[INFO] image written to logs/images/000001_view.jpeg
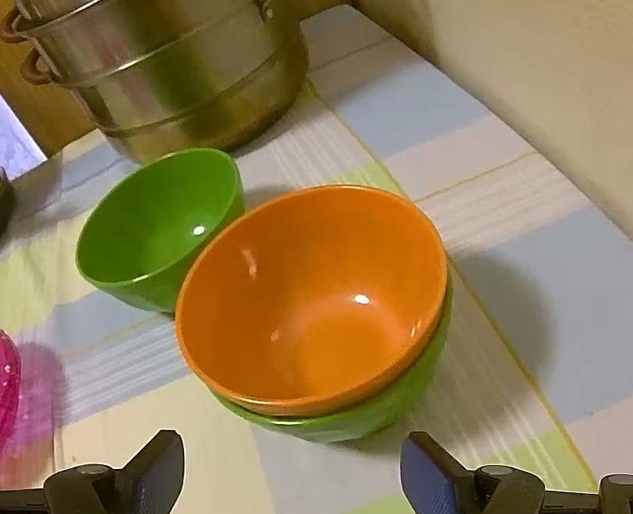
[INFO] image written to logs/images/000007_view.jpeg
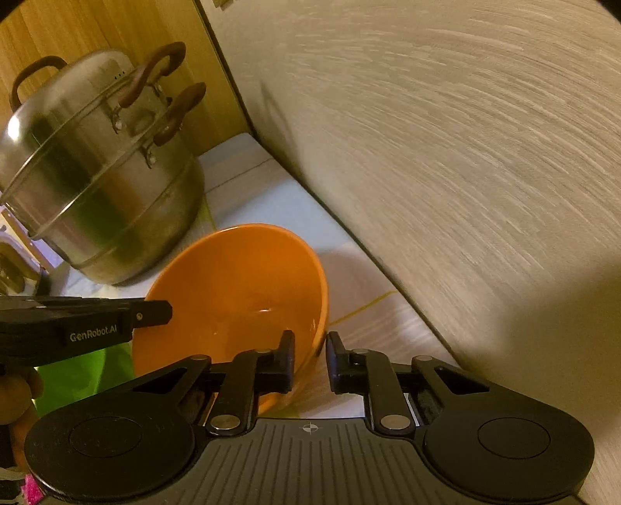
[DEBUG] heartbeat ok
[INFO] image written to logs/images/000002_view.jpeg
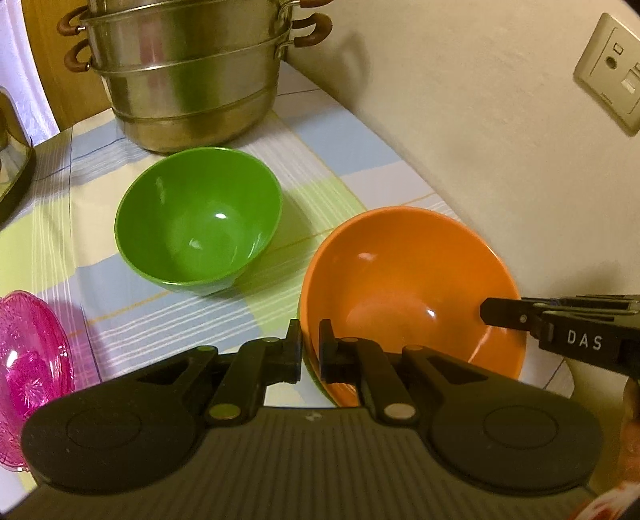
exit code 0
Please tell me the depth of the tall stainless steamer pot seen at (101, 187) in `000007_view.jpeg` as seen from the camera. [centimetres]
Around 24.5 cm
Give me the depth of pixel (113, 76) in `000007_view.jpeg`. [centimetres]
Around 20.9 cm
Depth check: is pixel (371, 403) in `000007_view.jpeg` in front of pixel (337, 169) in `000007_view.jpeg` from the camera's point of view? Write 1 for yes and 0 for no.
1
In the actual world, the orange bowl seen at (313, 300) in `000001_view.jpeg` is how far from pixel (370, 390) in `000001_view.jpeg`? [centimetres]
Around 12.4 cm
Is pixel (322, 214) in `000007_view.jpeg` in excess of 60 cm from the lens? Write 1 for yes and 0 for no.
0
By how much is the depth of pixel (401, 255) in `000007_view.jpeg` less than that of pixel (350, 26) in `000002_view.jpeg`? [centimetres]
17.3 cm
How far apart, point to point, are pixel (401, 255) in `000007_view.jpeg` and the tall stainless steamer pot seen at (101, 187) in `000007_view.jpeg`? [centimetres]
Around 30.4 cm
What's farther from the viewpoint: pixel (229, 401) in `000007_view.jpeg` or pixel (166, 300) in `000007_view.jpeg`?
Pixel (166, 300) in `000007_view.jpeg`
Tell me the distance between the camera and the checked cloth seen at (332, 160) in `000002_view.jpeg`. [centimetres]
Around 40.1 cm
